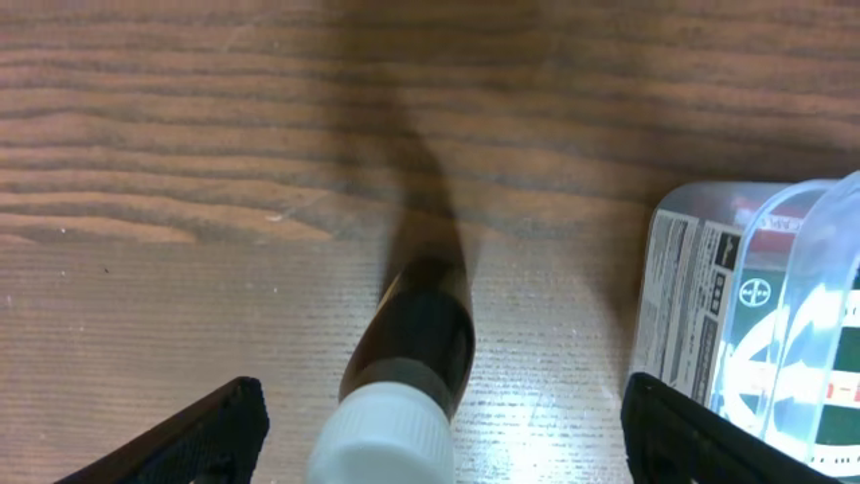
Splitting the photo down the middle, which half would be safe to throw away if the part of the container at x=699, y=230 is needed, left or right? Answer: left
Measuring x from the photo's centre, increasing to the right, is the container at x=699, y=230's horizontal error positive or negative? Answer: positive
